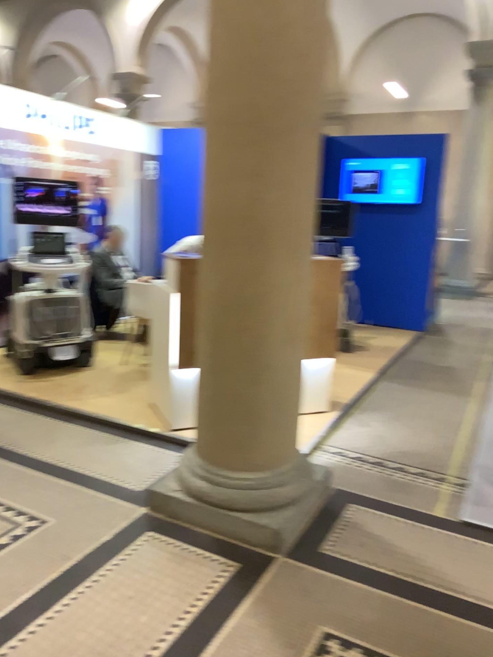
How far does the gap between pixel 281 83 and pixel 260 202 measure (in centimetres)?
48

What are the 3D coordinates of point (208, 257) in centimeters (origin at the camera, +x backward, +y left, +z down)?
(-249, 17, -32)

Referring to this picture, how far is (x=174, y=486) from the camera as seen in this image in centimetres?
273

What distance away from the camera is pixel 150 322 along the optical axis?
4726 millimetres

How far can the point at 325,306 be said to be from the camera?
12.3ft

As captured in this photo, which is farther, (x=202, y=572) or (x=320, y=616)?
(x=202, y=572)

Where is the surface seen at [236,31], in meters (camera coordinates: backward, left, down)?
(-2.21, 0.04, -1.20)

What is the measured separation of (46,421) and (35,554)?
149 cm

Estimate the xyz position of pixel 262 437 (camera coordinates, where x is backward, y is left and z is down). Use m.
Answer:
(-2.55, -0.08, 0.50)

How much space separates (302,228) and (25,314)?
3.10m

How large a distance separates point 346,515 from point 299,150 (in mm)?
1753

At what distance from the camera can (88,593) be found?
212cm

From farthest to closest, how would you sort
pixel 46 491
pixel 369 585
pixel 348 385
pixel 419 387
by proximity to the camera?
1. pixel 419 387
2. pixel 348 385
3. pixel 46 491
4. pixel 369 585

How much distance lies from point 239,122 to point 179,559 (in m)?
1.85

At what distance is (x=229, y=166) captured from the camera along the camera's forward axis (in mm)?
2336

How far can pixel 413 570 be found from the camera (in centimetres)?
235

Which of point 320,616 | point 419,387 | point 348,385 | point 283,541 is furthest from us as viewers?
point 419,387

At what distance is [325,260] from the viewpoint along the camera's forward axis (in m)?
3.69

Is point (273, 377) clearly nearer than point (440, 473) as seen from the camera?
Yes

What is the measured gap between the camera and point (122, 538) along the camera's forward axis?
2.47m

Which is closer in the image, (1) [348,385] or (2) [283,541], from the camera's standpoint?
(2) [283,541]

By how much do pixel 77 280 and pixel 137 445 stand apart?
1899 mm

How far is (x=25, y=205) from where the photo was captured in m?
4.46
